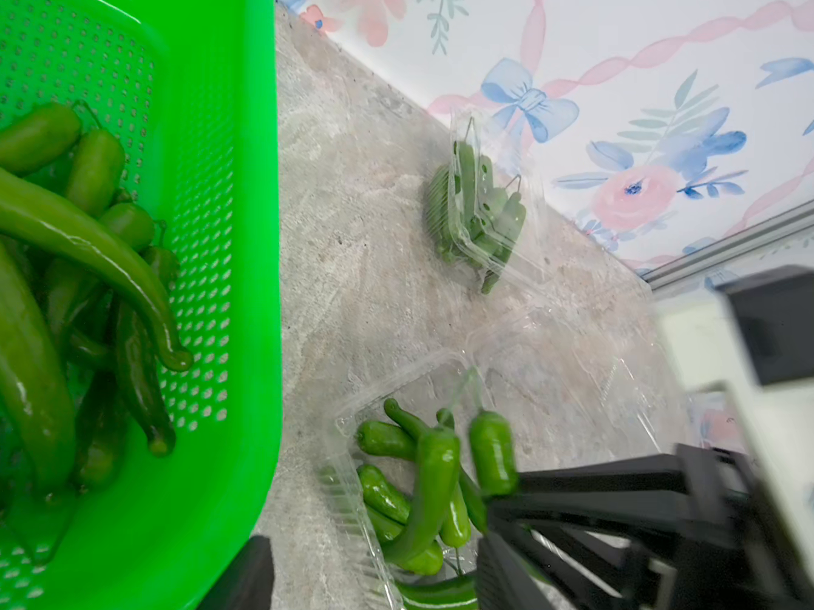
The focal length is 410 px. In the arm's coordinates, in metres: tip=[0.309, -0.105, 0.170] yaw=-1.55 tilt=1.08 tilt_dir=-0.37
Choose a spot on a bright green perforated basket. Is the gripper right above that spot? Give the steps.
Bright green perforated basket: pixel (132, 30)
Spot straight below the gripper: (199, 548)
Gap right in the picture ≈ -0.105 m
Gap up in the picture ≈ 0.296 m
Picture right, in the arm's axes = (cos(yaw), sin(yaw)) = (cos(-1.55), sin(-1.55)) = (0.021, -1.000)
Picture up, in the arm's axes = (-sin(yaw), cos(yaw)) = (1.000, 0.021)
Move = gap right × picture right + gap up × picture up = -0.105 × (0.021, -1.000) + 0.296 × (1.000, 0.021) = (0.294, 0.111) m
Goal = tip + move = (0.309, -0.105) + (0.294, 0.111) = (0.603, 0.006) m
Distance to move = √(0.294² + 0.111²) = 0.314 m
Lined up (within 0.02 m)? 0.314 ≥ 0.02, so no
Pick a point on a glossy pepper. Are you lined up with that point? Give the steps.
Glossy pepper: pixel (139, 388)
Spot straight below the gripper: (199, 548)
Gap right in the picture ≈ -0.047 m
Gap up in the picture ≈ 0.058 m
Picture right, in the arm's axes = (cos(yaw), sin(yaw)) = (cos(-1.55), sin(-1.55)) = (0.021, -1.000)
Picture up, in the arm's axes = (-sin(yaw), cos(yaw)) = (1.000, 0.021)
Move = gap right × picture right + gap up × picture up = -0.047 × (0.021, -1.000) + 0.058 × (1.000, 0.021) = (0.057, 0.048) m
Goal = tip + move = (0.309, -0.105) + (0.057, 0.048) = (0.366, -0.057) m
Distance to move = √(0.057² + 0.048²) = 0.075 m
Lined up (within 0.02 m)? 0.075 ≥ 0.02, so no
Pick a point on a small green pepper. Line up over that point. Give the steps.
Small green pepper: pixel (34, 140)
Spot straight below the gripper: (199, 548)
Gap right in the picture ≈ -0.116 m
Gap up in the picture ≈ 0.161 m
Picture right, in the arm's axes = (cos(yaw), sin(yaw)) = (cos(-1.55), sin(-1.55)) = (0.021, -1.000)
Picture up, in the arm's axes = (-sin(yaw), cos(yaw)) = (1.000, 0.021)
Move = gap right × picture right + gap up × picture up = -0.116 × (0.021, -1.000) + 0.161 × (1.000, 0.021) = (0.159, 0.119) m
Goal = tip + move = (0.309, -0.105) + (0.159, 0.119) = (0.468, 0.014) m
Distance to move = √(0.159² + 0.119²) = 0.199 m
Lined up to begin with (within 0.02 m)? 0.199 ≥ 0.02, so no
